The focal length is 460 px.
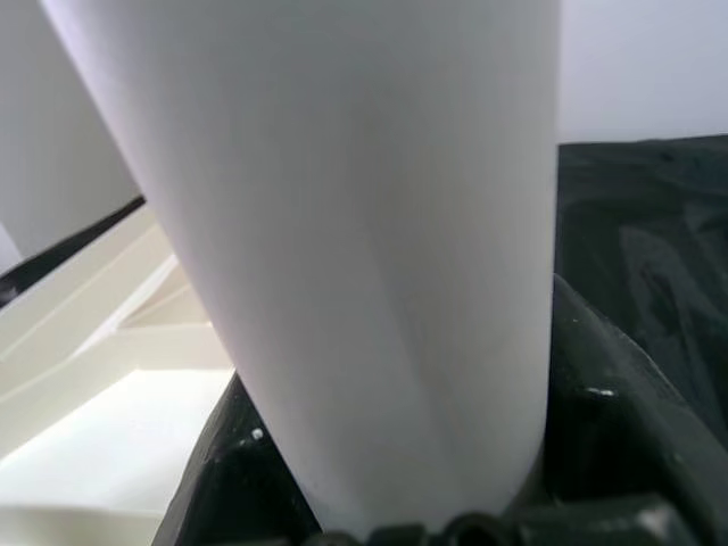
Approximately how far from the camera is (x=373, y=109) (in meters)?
0.04

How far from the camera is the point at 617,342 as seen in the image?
2.47 inches

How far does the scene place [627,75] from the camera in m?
0.43

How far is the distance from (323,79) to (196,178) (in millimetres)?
16

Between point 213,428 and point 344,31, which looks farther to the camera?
point 213,428

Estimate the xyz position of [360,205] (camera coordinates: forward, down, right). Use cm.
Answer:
(4.4, -0.6, 0.0)

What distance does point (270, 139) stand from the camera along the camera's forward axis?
0.04 m

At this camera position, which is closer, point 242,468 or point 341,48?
point 341,48

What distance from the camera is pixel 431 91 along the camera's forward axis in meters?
0.04

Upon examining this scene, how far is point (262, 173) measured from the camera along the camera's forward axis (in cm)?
4.3

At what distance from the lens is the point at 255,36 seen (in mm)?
38

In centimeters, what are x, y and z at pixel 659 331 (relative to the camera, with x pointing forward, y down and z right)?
(32.1, 4.5, 20.6)

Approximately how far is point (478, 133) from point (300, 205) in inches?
0.73

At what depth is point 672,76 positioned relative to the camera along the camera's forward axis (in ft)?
1.38

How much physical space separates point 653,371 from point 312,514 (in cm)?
5.1

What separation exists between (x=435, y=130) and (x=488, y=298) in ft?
0.07

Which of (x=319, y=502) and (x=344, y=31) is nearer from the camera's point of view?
(x=344, y=31)

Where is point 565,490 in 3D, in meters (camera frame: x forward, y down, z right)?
(0.063, 0.031, 0.027)

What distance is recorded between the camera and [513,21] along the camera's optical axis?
0.139ft
